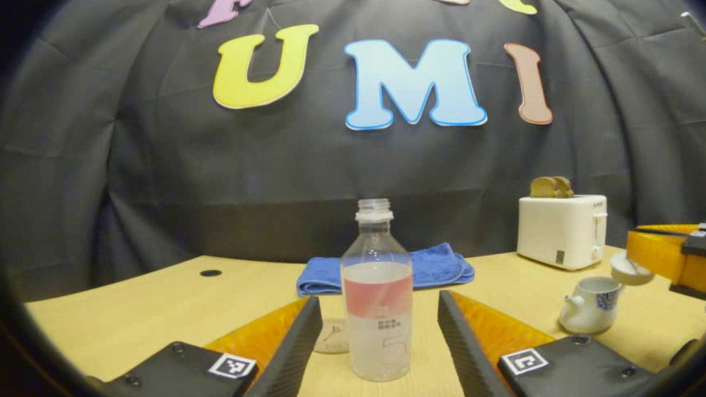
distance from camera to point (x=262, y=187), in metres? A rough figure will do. 0.67 m
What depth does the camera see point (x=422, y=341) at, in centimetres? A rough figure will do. 28 cm
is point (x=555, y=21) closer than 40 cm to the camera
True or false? false
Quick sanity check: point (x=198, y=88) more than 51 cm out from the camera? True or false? true
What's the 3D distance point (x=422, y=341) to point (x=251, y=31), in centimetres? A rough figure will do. 106 cm
